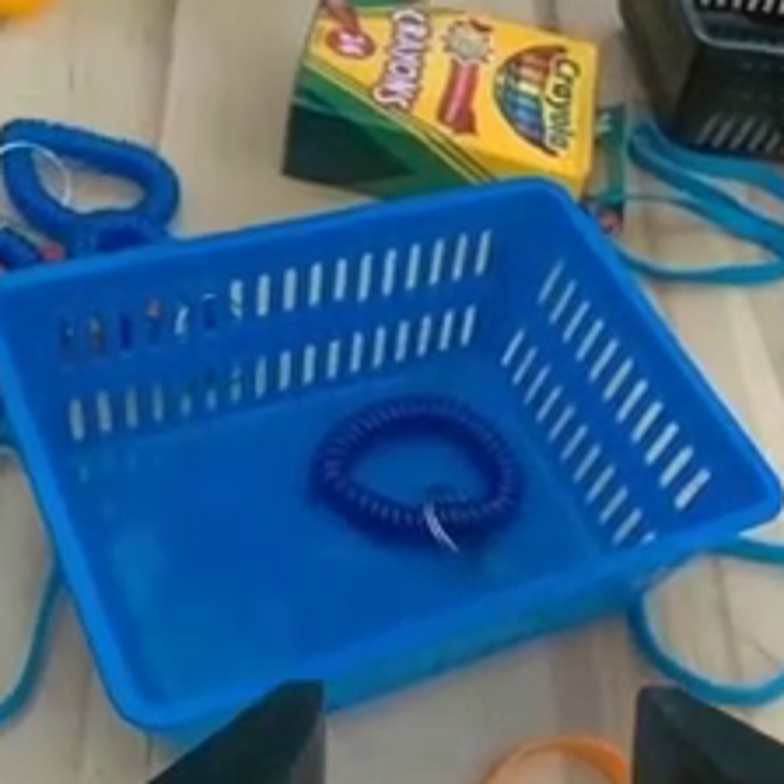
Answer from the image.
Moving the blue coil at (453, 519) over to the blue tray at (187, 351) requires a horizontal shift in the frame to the left.
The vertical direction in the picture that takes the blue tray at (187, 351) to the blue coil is down.
